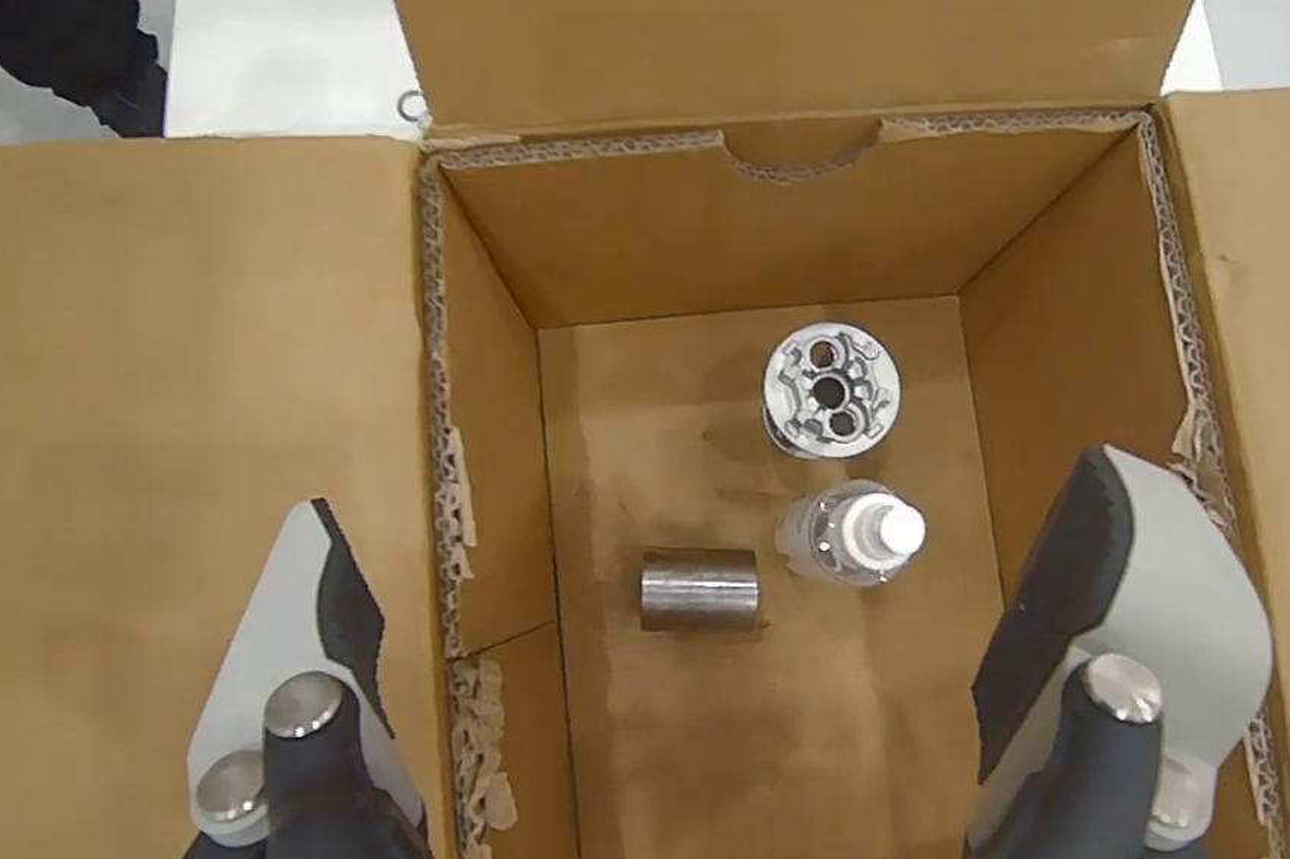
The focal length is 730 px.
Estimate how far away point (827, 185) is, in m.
0.254
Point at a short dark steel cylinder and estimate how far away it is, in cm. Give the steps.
Position in the image: (700, 596)
Endpoints: (638, 591), (760, 591)
Size in pixels = 760 - 638 = 122 px
True size: about 5.2 cm
Depth = focal length * true size / size in pixels = 730 * 5.2 / 122 = 31.1 cm
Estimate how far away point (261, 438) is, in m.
0.186
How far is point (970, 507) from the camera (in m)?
0.360
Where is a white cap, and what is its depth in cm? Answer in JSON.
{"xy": [852, 536], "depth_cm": 23.5}
